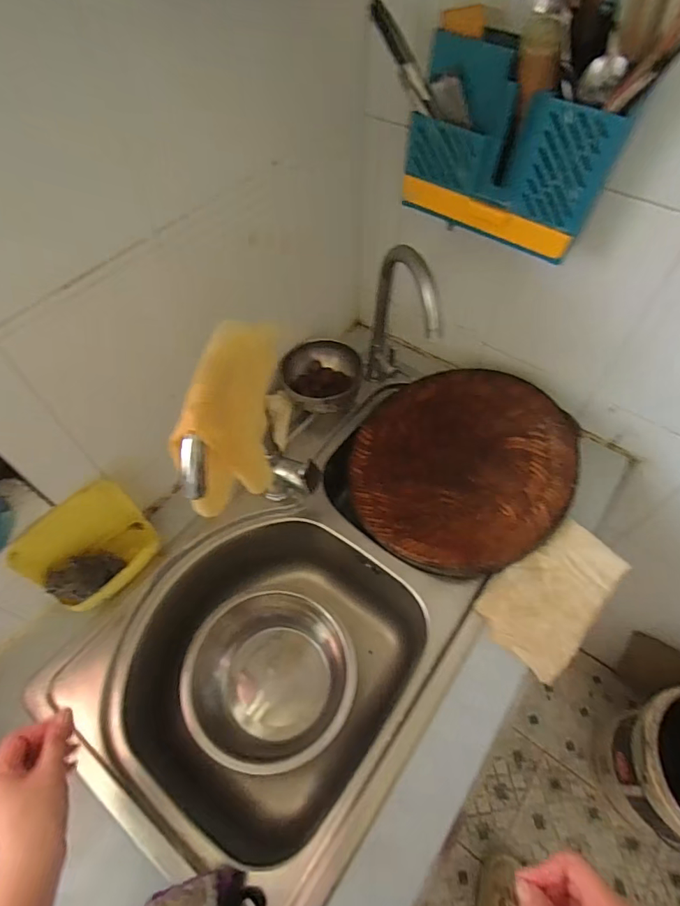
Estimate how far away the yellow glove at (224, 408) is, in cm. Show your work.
Endpoints: (228, 322), (217, 515)
Actual span ≈ 20.0 cm
Span in the image = √((228 - 217)² + (515 - 322)²) = 193 px
Focal length ≈ 470 px
Distance = focal length × actual span / span in the image = 470 × 20.0 / 193 = 48.7 cm
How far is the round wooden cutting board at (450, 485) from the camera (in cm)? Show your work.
Endpoints: (347, 471), (579, 470)
Actual span ≈ 37.8 cm
Span in the image = √((579 - 347)² + (471 - 470)²) = 232 px
Distance = focal length × actual span / span in the image = 470 × 37.8 / 232 = 76.6 cm
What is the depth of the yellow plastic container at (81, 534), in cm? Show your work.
Endpoints: (27, 580), (130, 497)
Actual span ≈ 18.1 cm
Span in the image = √((130 - 27)² + (580 - 497)²) = 132 px
Distance = focal length × actual span / span in the image = 470 × 18.1 / 132 = 64.4 cm
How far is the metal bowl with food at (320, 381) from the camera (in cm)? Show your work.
Endpoints: (277, 376), (362, 376)
Actual span ≈ 15.1 cm
Span in the image = 362 - 277 = 85 px
Distance = focal length × actual span / span in the image = 470 × 15.1 / 85 = 83.5 cm
